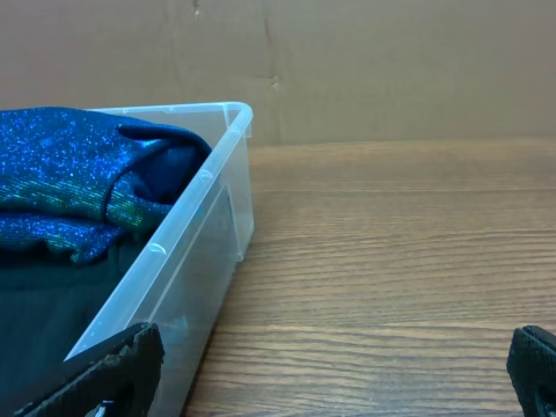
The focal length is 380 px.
the blue sequined cloth @ (79, 174) horizontal offset from tool tip:
left: 162mm
the container @ (169, 291) horizontal offset from tool tip:
left: 93mm
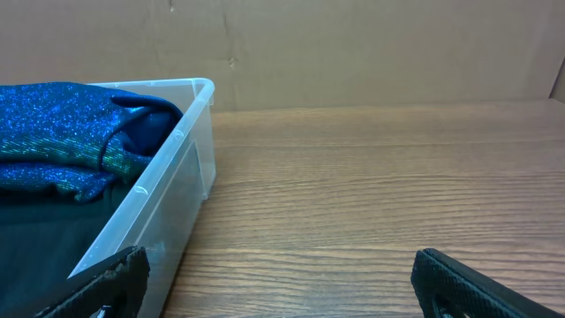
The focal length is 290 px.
the blue cloth @ (85, 132) horizontal offset from tool tip:
left: 161mm
the container @ (150, 223) horizontal offset from tool tip:
left: 95mm
